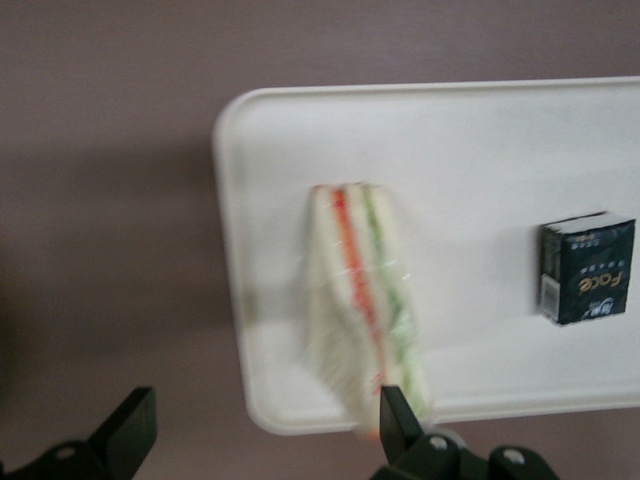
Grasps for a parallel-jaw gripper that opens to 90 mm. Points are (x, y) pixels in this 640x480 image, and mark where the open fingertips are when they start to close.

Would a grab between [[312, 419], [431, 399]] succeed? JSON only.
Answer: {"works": false, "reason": "off_balance"}

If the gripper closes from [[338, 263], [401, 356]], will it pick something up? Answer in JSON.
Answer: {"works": false, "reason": "too_narrow"}

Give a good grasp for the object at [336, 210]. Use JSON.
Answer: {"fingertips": [[308, 314], [433, 309]]}

